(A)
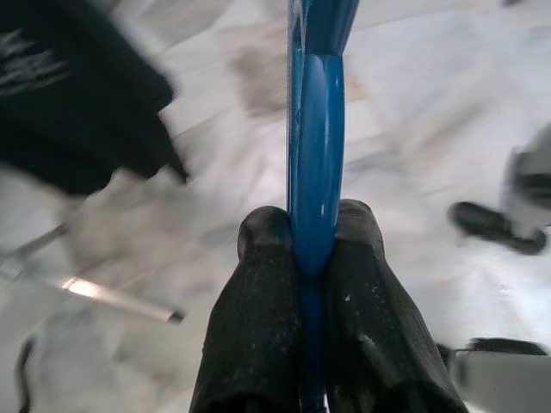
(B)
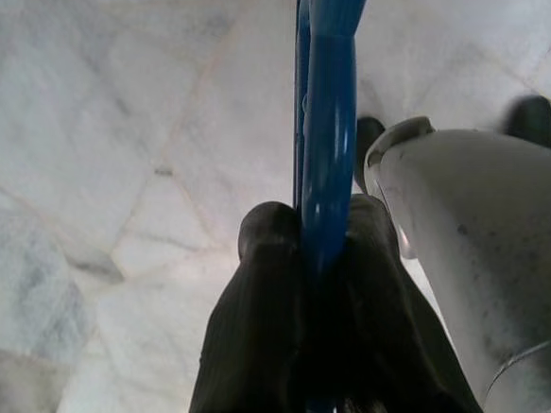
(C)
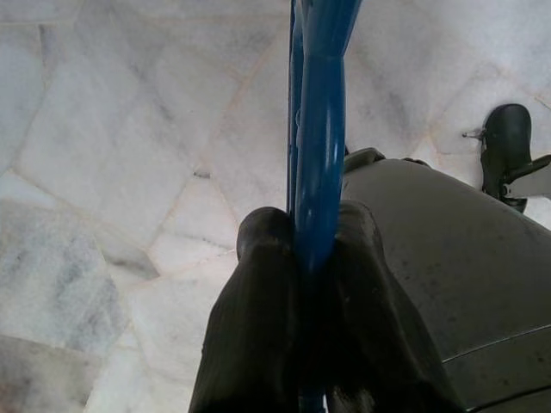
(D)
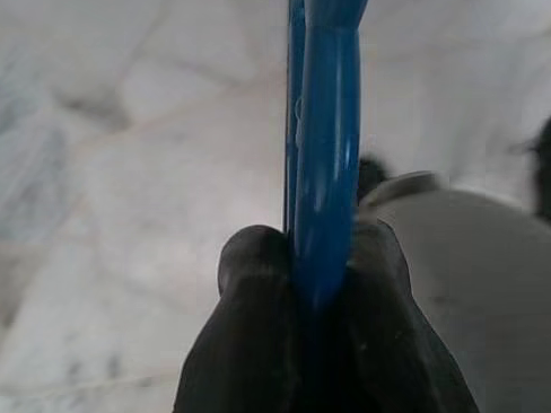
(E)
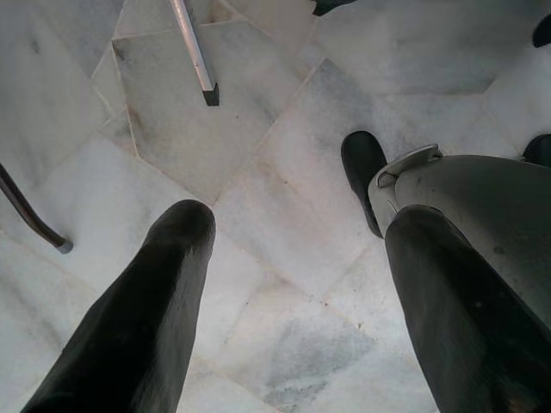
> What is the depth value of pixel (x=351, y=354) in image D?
~0.060 m
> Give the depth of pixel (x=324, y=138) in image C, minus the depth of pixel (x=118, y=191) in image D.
-0.605 m
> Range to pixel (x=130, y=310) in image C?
~0.744 m
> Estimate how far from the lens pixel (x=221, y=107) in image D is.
~0.627 m
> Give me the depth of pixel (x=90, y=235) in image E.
~0.656 m
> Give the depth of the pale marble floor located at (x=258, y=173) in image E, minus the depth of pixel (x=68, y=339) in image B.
-0.194 m
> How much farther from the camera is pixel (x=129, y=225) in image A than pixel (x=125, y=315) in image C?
0.186 m
